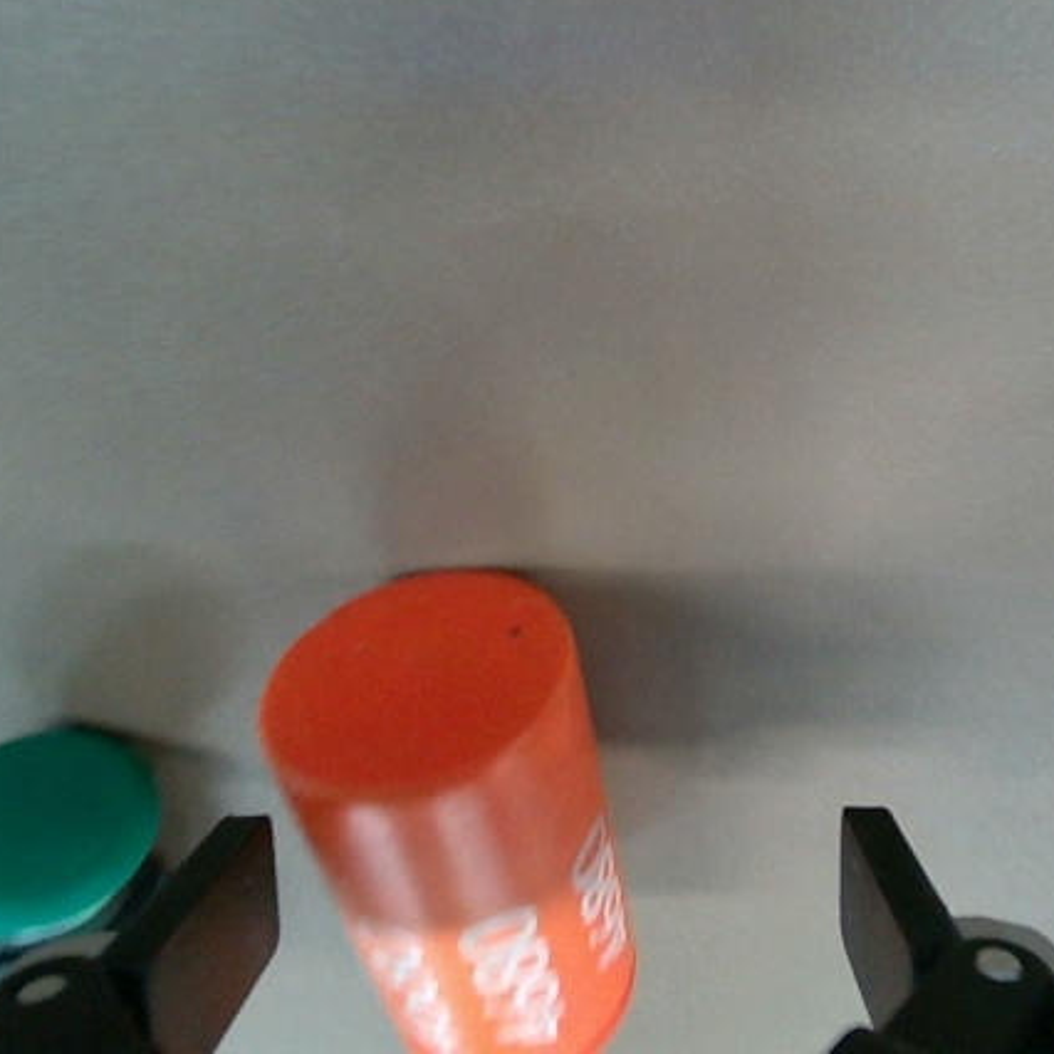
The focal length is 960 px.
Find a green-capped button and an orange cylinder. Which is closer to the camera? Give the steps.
Green-capped button: pixel (30, 832), depth ≈ 17.0 cm
Orange cylinder: pixel (446, 832), depth ≈ 12.8 cm
Depths: 12.8 < 17.0
Closer: orange cylinder
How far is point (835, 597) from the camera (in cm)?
15.4
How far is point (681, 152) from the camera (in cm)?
11.6
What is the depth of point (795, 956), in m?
0.21
